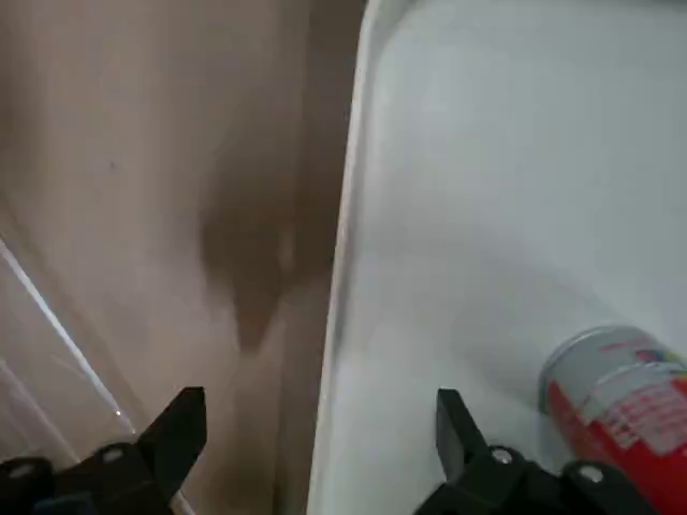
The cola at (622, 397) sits 13.6 centimeters from the camera.
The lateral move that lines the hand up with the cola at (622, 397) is 10.0 centimeters right.
